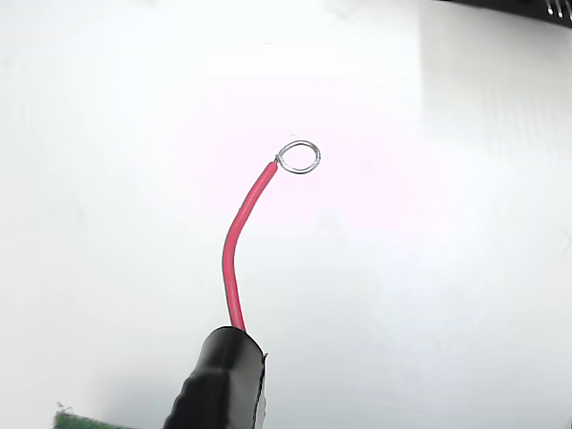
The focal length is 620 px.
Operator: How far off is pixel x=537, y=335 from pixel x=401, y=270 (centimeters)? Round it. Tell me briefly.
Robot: The distance separating pixel x=401, y=270 and pixel x=537, y=335 is roughly 6 cm.
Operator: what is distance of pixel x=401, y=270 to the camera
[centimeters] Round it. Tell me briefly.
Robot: From the lens, pixel x=401, y=270 is about 25 cm away.
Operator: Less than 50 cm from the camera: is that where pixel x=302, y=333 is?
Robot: Yes.
